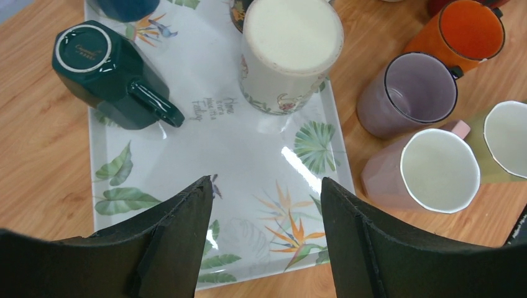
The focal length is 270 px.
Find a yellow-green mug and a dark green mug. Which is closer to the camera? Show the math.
Yellow-green mug: pixel (496, 138), depth: about 28.6 cm
Dark green mug: pixel (103, 68), depth: about 23.3 cm
Comparison: 23.3 < 28.6
Closer: dark green mug
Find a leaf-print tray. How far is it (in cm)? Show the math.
Location: (266, 154)
Edge pixels: (91, 147), (342, 138)
Span in the image = sqrt((342 - 91)^2 + (147 - 138)^2) = 251 px
Actual span: about 30.9 cm
Distance from the camera = focal length * actual span / span in the image = 270 * 30.9 / 251 = 33.2 cm
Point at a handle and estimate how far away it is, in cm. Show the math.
Location: (143, 93)
Edge pixels: (130, 83), (181, 123)
Span in the image = sqrt((181 - 130)^2 + (123 - 83)^2) = 65 px
Actual span: about 6.7 cm
Distance from the camera = focal length * actual span / span in the image = 270 * 6.7 / 65 = 27.8 cm
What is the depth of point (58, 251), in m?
0.042
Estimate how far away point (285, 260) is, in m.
0.325
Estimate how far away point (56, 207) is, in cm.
31.3
